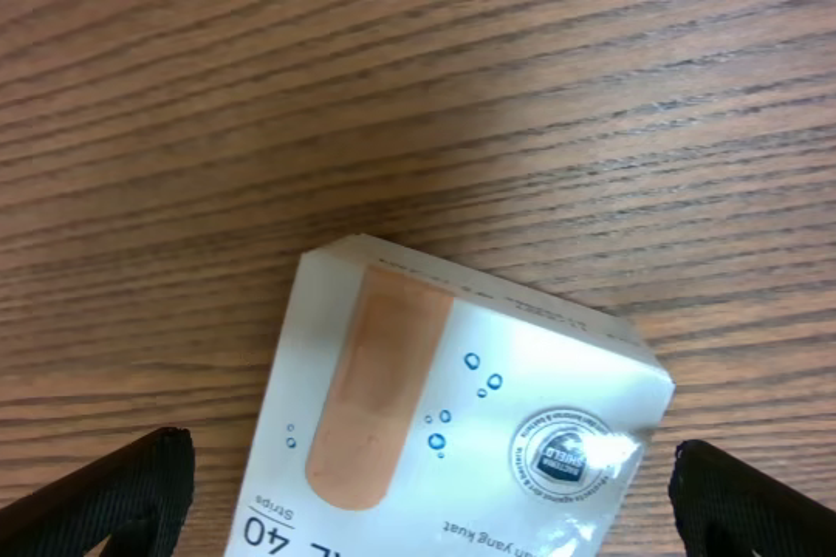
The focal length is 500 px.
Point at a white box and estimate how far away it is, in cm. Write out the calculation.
Pixel: (465, 451)
Edge pixels: (268, 388), (629, 482)
Size in pixels = √((629 − 268)² + (482 − 388)²) = 373 px
Physical size ≈ 8.0 cm
Depth = focal length × physical size / size in pixels = 500 × 8.0 / 373 = 10.7 cm
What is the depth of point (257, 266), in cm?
14.4
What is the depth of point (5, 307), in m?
0.158
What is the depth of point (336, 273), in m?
0.105
